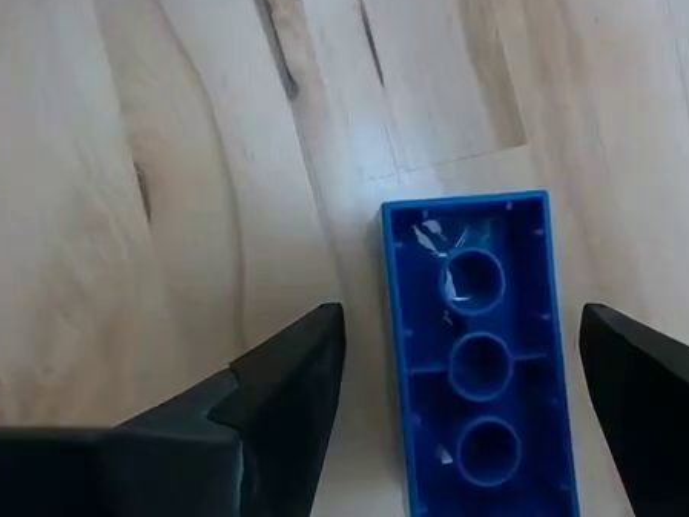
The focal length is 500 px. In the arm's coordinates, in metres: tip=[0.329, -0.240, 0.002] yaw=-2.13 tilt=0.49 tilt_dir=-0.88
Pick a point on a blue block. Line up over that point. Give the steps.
Blue block: at (467, 243)
Spot straight below the gripper: (458, 330)
Offset right in the image ≈ -0.002 m
Offset up in the image ≈ 0.018 m
Image right, in the arm's axes = (cos(yaw), sin(yaw)) = (cos(-2.13), sin(-2.13)) = (-0.531, -0.848)
Image up, in the arm's axes = (-sin(yaw), cos(yaw)) = (0.848, -0.531)
Move = offset right × image right + offset up × image up = -0.002 × (-0.531, -0.848) + 0.018 × (0.848, -0.531) = (0.016, -0.008) m
Target = tip + move = (0.329, -0.240) + (0.016, -0.008) = (0.345, -0.248) m
Distance to move = √(0.016² + (-0.008)²) = 0.018 m
Lined up to begin with (within 0.02 m)? 0.018 < 0.02, so yes
